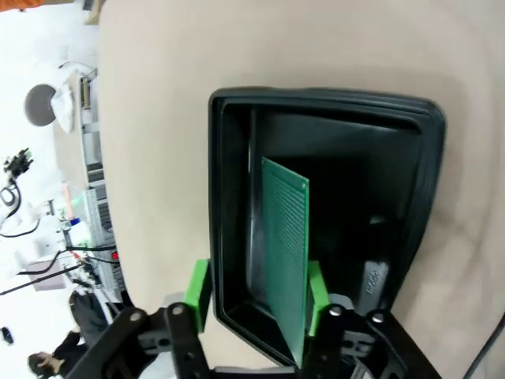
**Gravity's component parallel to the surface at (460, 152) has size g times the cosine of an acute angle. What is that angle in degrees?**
90

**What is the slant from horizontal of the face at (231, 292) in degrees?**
79

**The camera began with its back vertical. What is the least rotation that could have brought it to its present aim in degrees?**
44

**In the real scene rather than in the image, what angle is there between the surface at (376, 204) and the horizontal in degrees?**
2

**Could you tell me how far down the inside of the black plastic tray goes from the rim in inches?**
1.1

